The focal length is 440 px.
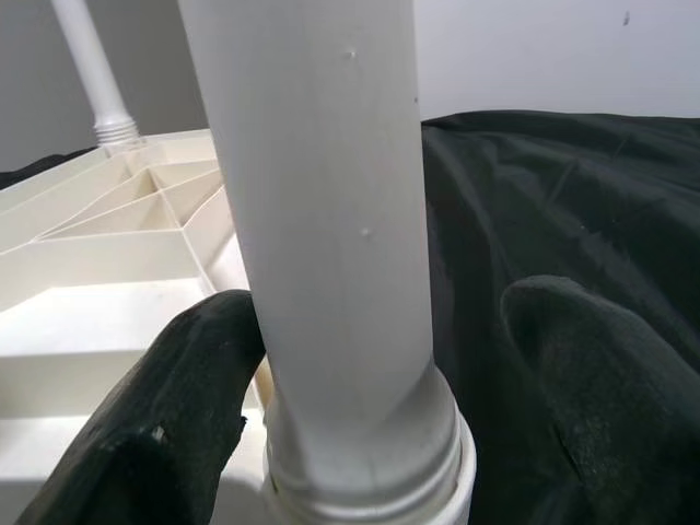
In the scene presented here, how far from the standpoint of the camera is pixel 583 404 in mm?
71

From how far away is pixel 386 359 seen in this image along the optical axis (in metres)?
0.078

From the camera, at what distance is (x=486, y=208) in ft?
1.043

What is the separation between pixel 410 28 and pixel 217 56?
0.029 metres

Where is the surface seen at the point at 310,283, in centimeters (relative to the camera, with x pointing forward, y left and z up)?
(7.1, 0.7, -0.4)

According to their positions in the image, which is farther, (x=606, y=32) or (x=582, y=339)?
(x=606, y=32)

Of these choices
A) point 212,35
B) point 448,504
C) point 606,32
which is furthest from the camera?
point 606,32

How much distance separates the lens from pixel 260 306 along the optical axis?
7.8cm

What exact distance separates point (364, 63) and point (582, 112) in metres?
0.472

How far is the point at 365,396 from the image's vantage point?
0.259 feet

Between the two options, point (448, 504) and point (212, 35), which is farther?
point (448, 504)

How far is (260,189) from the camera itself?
68mm

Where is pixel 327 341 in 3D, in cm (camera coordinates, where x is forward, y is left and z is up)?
(7.5, 0.4, -1.4)

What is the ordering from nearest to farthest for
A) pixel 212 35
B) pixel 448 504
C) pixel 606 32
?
pixel 212 35 < pixel 448 504 < pixel 606 32

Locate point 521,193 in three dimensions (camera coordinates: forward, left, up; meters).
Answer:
(0.335, -0.129, 0.048)

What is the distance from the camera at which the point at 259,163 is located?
2.59 inches

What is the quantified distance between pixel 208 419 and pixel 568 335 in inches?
2.44

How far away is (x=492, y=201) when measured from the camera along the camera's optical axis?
0.328 meters

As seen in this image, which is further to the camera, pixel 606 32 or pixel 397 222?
pixel 606 32

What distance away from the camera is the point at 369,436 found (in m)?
0.080

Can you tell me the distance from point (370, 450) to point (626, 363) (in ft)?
0.146

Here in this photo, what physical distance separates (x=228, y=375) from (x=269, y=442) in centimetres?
2.5
